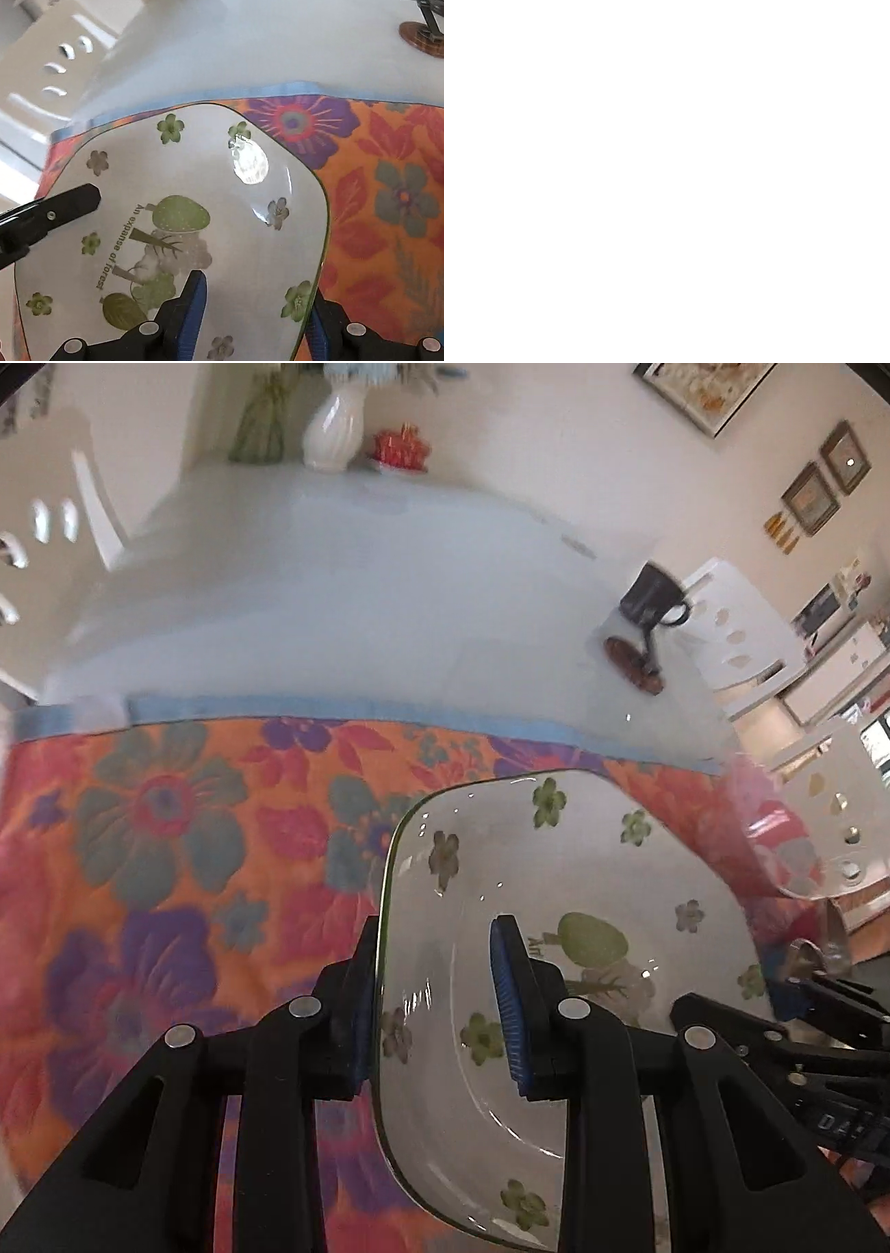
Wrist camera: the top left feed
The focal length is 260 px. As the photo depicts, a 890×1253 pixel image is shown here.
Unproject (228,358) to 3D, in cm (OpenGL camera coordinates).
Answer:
(0.1, -7.6, -9.4)

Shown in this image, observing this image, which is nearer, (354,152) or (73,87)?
(354,152)

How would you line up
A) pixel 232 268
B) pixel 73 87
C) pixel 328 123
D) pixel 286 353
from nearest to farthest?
1. pixel 286 353
2. pixel 232 268
3. pixel 328 123
4. pixel 73 87

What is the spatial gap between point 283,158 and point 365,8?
397 mm

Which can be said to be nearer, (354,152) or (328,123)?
(354,152)

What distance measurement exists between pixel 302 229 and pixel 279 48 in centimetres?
27.8

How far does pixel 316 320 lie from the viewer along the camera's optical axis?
0.077 metres

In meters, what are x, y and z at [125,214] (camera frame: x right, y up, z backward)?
(-0.062, -0.020, -0.157)

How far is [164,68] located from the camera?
355 mm

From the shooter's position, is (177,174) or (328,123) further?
(328,123)

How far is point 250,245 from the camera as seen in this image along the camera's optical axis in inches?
4.97

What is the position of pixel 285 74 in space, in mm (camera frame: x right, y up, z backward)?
(68, 122, -273)

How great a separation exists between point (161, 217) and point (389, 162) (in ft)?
0.591

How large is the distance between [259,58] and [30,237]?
304 mm

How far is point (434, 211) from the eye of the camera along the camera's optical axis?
0.153m

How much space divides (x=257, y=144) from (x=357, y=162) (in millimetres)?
104

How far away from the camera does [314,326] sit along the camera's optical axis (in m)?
0.078

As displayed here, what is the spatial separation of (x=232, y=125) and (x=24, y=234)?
0.426 feet

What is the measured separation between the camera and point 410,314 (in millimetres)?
127

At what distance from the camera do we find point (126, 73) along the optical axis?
39.1cm

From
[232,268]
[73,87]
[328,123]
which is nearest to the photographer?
[232,268]

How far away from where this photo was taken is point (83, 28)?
508 mm

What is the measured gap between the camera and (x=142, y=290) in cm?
13.2
